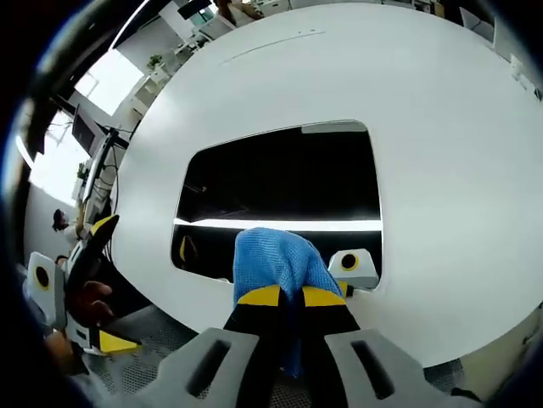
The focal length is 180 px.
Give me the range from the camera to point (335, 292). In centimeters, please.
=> 10.4
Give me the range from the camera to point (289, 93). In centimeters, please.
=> 20.0
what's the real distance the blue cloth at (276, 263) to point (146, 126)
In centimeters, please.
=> 62.8
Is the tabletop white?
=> Yes, it's white.
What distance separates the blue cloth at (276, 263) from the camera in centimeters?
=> 10.7
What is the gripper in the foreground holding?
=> A blue cloth.
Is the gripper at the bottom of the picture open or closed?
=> The gripper is closed on something.
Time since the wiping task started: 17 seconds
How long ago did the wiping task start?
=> The wiping task started 17 seconds ago.
